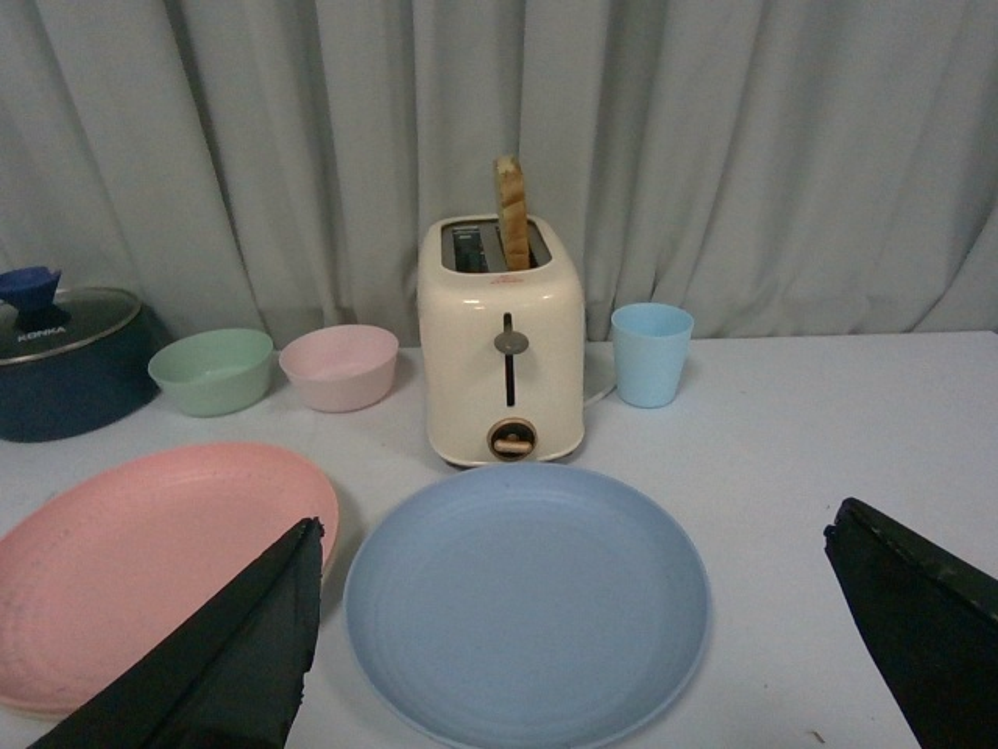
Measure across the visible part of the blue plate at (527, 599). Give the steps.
Physical size ~ 22.0 cm
Opposite edges: (345, 606), (708, 606)
Apparent size = 708 - 345 = 363 px
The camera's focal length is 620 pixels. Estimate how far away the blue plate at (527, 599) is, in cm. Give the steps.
Distance from the camera = focal length * physical size / apparent size = 620 * 22.0 / 363 = 37.6 cm
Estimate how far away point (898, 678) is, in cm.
8.3
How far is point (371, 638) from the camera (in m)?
0.370
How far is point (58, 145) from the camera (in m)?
0.574
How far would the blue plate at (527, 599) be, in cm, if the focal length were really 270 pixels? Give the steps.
Distance from the camera = focal length * physical size / apparent size = 270 * 22.0 / 363 = 16.4 cm
